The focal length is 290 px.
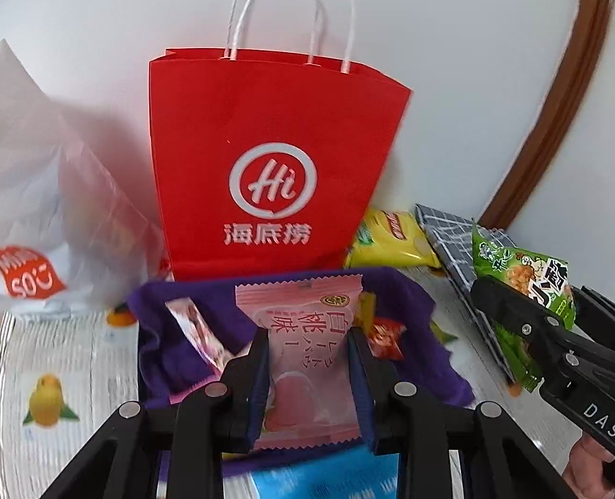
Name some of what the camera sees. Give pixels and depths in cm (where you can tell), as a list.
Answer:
- pink snack packet (303, 349): 10.3 cm
- red paper bag (277, 179): 27.0 cm
- fruit-printed tablecloth (60, 372)
- purple cloth (164, 344): 26.7 cm
- white plastic bag (8, 179)

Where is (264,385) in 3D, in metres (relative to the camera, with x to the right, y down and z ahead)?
(-0.015, 0.046, 0.090)

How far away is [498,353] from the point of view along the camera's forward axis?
336 mm

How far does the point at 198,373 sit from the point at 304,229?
19.4 centimetres

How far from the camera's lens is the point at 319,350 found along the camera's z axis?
10.4 cm

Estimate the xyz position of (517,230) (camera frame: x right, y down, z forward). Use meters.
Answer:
(0.505, -0.052, 0.564)

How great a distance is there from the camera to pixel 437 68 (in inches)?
12.81

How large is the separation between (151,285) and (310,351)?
25.8 cm

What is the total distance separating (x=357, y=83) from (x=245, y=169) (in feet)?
0.413

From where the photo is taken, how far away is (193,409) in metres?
0.065

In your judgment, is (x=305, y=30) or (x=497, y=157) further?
(x=497, y=157)

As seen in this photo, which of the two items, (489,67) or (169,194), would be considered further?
(489,67)

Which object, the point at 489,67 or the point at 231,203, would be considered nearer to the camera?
the point at 231,203

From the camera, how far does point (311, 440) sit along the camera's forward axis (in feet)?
0.317

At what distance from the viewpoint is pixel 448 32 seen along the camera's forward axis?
281mm

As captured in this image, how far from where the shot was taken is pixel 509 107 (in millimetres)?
403

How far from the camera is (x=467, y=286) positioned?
0.386 metres

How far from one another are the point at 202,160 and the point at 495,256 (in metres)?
0.231
